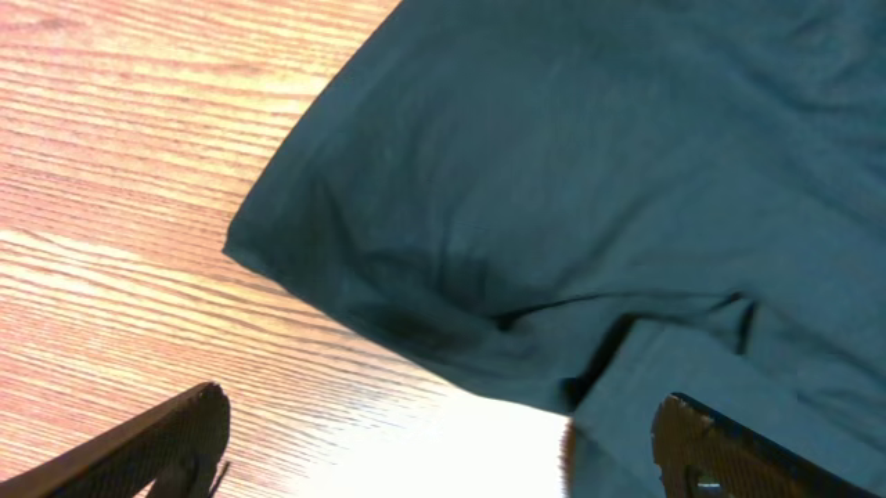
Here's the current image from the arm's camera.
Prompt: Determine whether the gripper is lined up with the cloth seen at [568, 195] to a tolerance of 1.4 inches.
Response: no

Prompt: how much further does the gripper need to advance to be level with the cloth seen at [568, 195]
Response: 16.3 centimetres

